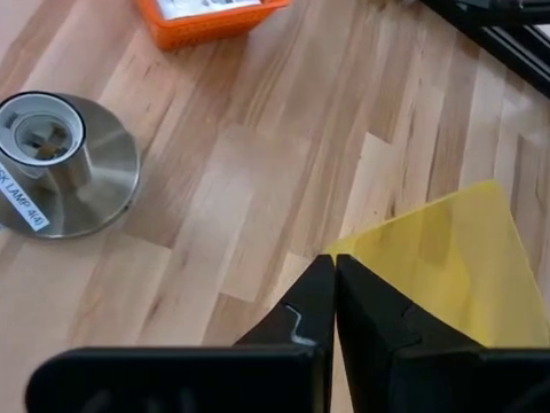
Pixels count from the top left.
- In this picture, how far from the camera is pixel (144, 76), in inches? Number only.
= 12.0
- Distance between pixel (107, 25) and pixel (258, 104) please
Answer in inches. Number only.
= 5.2
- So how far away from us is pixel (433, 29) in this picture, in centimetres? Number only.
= 44.3
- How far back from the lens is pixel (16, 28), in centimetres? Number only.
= 27.7
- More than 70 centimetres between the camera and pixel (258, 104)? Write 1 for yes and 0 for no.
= 0
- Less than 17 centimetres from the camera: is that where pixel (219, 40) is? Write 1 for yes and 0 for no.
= 0
